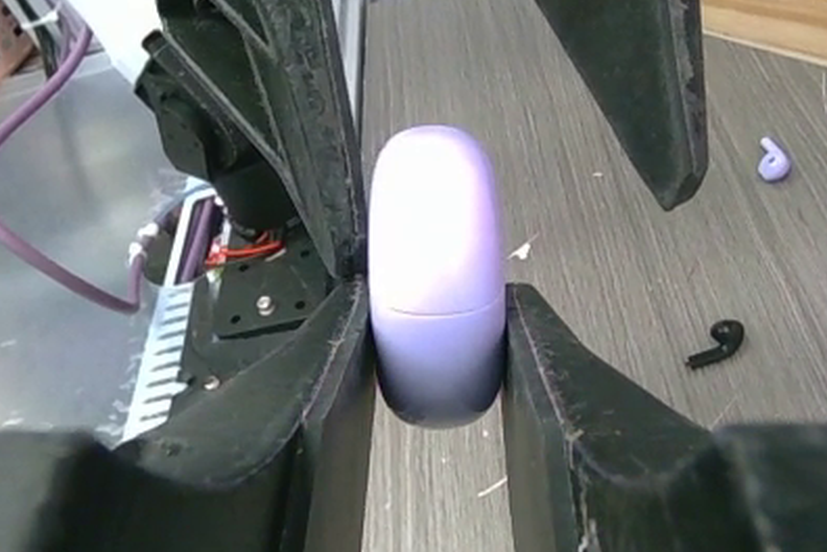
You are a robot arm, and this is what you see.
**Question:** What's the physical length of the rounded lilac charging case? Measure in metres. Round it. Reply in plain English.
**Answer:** It measures roughly 0.05 m.

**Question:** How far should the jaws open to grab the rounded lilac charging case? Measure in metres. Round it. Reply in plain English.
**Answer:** 0.02 m or so.

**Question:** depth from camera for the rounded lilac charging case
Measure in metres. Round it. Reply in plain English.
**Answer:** About 0.12 m.

